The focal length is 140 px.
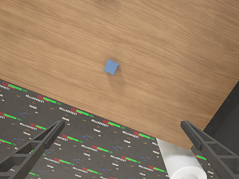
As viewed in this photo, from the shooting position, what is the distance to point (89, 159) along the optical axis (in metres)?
1.400

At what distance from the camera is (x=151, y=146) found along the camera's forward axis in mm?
1325

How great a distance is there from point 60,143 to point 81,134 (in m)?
0.240

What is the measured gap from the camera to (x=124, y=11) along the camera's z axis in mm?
258

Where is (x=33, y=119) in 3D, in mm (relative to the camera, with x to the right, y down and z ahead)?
(-797, 277, 1280)

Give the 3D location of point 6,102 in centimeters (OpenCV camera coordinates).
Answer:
(-100.9, 11.5, 123.5)

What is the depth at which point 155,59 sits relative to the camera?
0.283 meters

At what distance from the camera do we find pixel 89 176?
4.826ft

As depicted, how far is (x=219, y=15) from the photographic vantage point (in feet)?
0.835

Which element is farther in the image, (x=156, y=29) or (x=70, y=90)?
(x=70, y=90)

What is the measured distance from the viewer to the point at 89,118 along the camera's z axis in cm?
125.7

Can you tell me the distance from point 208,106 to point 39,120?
1.369 metres

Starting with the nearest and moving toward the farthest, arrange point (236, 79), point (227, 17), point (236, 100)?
1. point (227, 17)
2. point (236, 79)
3. point (236, 100)

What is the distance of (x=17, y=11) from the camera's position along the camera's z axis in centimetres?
26.4

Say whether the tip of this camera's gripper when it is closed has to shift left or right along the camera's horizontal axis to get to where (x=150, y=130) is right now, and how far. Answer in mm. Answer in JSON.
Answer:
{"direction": "right", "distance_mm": 72}

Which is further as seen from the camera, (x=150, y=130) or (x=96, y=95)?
(x=150, y=130)

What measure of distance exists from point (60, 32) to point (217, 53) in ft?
1.028

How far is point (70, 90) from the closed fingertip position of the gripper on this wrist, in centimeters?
23.7

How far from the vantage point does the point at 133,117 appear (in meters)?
0.326

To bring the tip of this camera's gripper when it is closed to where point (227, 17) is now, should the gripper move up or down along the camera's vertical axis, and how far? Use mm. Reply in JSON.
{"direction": "up", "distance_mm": 158}

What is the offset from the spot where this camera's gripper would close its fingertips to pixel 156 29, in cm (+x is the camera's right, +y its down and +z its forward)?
(6.9, -14.0, 16.3)

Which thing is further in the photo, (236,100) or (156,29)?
(236,100)

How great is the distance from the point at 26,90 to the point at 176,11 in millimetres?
1317

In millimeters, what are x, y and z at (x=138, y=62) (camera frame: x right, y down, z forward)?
(39, -56, 286)

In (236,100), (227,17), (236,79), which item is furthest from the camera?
(236,100)

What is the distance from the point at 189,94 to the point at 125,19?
207 millimetres

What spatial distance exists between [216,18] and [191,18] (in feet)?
0.147
